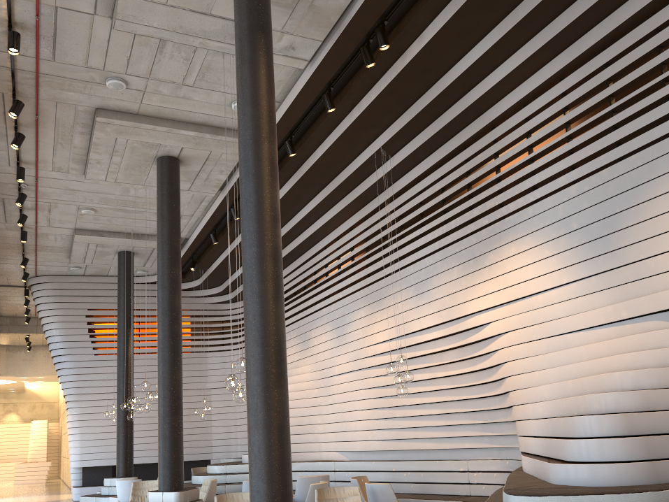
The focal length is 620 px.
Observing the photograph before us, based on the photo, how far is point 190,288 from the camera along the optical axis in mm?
17704

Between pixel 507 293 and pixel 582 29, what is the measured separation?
3.00 m

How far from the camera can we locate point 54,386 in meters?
34.6

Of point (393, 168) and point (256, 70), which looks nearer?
point (256, 70)

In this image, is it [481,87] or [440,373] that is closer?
[481,87]

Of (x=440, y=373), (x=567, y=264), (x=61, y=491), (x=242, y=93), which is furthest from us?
(x=61, y=491)

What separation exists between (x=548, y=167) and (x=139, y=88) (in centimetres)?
542

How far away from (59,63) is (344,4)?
3.69m

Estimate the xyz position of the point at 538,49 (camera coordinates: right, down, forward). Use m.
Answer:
(2.23, -2.18, 7.09)

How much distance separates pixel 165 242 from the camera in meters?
9.78

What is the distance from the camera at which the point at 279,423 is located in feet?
17.0

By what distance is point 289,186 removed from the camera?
1122cm

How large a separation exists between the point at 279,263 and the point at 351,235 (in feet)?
20.4

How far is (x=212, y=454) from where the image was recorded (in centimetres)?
1668

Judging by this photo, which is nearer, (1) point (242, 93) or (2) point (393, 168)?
(1) point (242, 93)

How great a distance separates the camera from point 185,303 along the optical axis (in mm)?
17853

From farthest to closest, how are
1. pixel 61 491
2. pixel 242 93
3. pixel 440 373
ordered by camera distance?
1. pixel 61 491
2. pixel 440 373
3. pixel 242 93

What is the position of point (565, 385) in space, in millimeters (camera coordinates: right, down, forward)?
(2304, 1343, 6107)

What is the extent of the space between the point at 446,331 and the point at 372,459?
3243 mm

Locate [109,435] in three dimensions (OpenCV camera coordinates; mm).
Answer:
(-6203, 5053, 16403)

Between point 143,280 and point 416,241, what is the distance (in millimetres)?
10381

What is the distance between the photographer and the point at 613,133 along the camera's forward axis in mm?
6490

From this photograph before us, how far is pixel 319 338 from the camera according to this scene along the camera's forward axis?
12540 mm
